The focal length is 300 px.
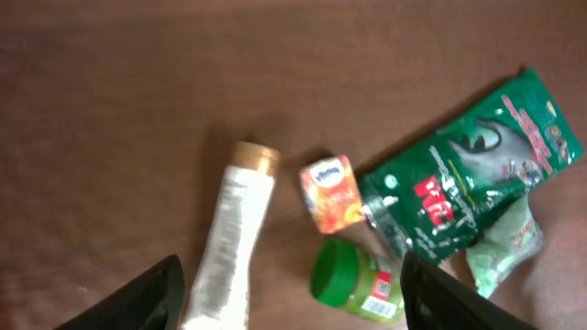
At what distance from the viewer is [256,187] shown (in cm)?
29.1

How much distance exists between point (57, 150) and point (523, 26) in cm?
59.9

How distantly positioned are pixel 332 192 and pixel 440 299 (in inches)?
9.78

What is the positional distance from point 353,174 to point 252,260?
153 millimetres

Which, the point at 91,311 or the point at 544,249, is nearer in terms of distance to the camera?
the point at 91,311

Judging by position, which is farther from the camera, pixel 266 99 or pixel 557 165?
pixel 557 165

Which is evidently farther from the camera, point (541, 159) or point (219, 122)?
point (541, 159)

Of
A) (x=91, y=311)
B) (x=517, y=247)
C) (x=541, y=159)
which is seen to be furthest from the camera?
(x=541, y=159)

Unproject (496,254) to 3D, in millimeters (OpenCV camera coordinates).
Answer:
(234, 102, 341)

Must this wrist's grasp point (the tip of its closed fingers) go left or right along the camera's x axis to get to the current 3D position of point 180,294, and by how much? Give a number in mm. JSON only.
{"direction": "left", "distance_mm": 36}

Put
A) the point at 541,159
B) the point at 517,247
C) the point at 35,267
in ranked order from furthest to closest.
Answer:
the point at 541,159 → the point at 517,247 → the point at 35,267

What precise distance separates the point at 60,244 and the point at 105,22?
0.238 metres

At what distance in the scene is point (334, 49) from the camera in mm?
360

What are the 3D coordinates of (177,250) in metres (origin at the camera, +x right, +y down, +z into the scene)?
(-0.125, 0.091, 0.318)

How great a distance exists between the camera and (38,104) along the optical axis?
0.303 metres

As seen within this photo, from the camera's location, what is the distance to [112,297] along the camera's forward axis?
0.067 meters

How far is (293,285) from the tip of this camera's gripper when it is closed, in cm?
26.2

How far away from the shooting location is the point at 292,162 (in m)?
0.344

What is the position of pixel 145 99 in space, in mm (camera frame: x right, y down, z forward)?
(-161, -72, 321)

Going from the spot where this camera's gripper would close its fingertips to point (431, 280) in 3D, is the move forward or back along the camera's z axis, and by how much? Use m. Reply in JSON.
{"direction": "back", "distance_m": 0.018}

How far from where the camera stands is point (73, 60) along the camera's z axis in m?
0.310

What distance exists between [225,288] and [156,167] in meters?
0.146

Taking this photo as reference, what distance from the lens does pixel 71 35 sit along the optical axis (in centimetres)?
31.1

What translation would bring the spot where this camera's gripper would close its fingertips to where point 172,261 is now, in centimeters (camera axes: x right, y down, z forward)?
(-3.5, -0.5, -0.7)

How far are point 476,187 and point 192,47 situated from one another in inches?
14.76

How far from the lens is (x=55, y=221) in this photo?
300 mm

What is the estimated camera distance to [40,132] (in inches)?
11.87
